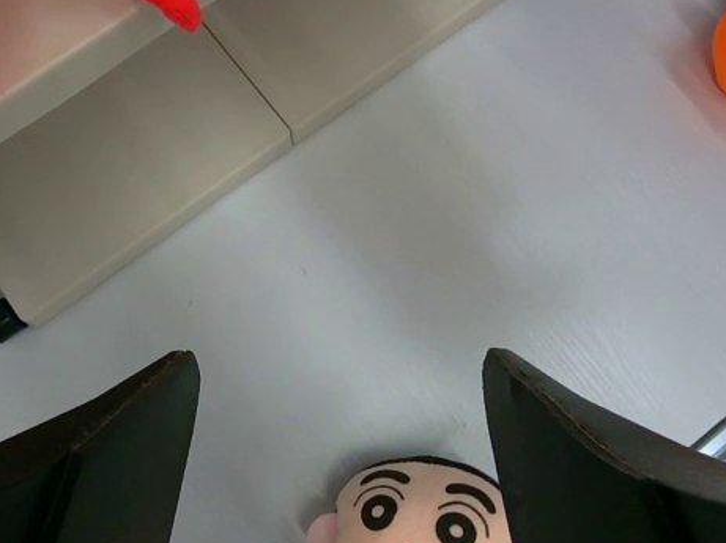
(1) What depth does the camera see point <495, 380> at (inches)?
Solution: 5.4 inches.
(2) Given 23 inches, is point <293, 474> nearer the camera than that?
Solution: Yep.
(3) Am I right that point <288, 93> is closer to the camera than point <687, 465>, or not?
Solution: Nope.
